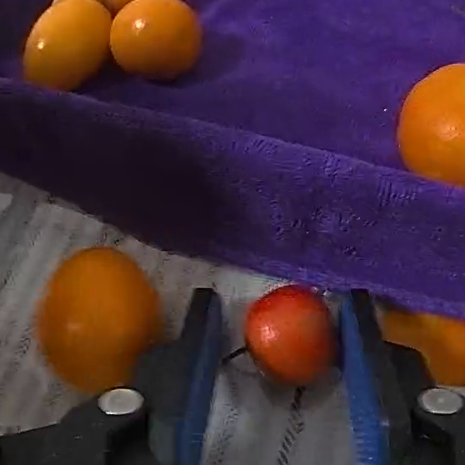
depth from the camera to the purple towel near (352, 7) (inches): 8
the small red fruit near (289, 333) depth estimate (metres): 0.11
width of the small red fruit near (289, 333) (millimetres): 19
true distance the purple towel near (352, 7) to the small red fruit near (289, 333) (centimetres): 15
